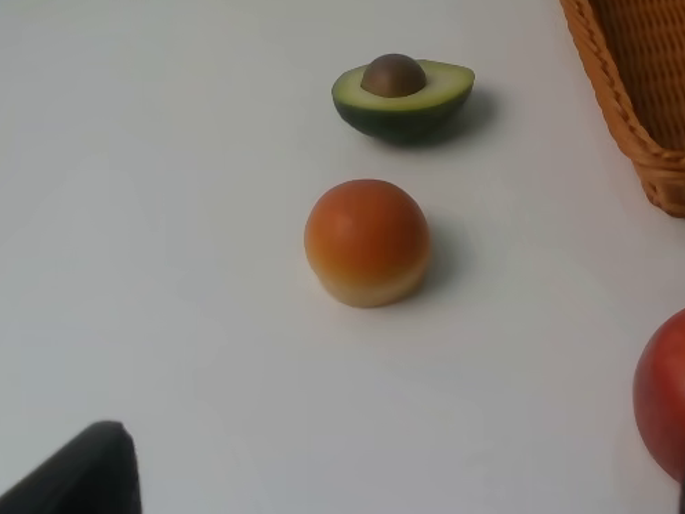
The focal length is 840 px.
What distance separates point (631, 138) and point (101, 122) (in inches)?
13.34

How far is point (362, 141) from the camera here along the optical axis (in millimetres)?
534

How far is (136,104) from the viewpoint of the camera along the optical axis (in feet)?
1.875

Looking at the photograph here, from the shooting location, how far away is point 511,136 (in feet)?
1.727

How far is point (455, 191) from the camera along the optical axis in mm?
501

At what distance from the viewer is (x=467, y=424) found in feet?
1.335

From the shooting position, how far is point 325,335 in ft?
1.460

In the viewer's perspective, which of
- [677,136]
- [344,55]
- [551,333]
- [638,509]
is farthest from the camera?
[344,55]

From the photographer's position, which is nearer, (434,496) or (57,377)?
(434,496)

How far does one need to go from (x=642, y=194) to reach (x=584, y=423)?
15.7 centimetres

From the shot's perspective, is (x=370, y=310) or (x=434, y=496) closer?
(x=434, y=496)

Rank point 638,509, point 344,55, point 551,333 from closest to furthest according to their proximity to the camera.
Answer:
point 638,509 → point 551,333 → point 344,55

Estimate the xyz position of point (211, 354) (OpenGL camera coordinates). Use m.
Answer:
(-0.068, -0.051, -0.443)

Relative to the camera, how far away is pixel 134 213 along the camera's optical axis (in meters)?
0.510

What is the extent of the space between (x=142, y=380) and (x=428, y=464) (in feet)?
0.497

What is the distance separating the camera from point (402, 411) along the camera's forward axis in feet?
1.358

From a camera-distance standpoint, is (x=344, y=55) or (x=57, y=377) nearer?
(x=57, y=377)

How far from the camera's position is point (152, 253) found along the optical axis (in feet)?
1.604

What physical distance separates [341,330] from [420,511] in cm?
10.5

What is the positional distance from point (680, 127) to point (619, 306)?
12.9cm

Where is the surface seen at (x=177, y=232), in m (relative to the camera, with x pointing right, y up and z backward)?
(-0.097, 0.014, -0.497)

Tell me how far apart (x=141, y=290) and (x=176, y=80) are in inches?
7.07

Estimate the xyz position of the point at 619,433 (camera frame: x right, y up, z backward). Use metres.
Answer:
(0.131, -0.083, -0.398)
